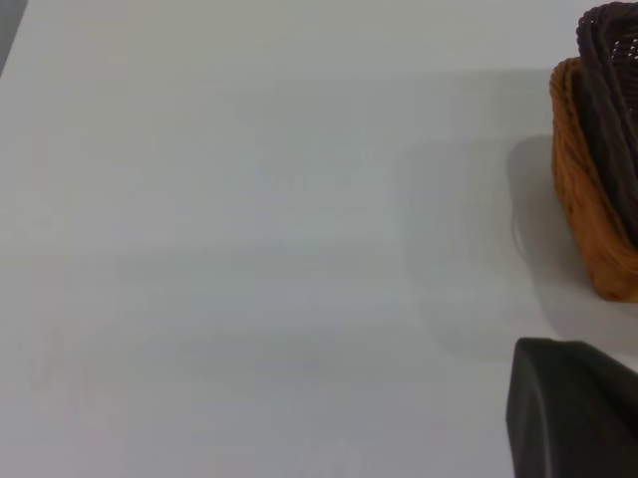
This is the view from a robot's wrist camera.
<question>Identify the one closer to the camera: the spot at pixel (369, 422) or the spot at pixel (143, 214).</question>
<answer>The spot at pixel (369, 422).</answer>
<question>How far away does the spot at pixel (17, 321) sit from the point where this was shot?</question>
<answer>Roughly 42.1 cm.</answer>
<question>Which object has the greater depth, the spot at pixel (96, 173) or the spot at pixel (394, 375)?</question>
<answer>The spot at pixel (96, 173).</answer>
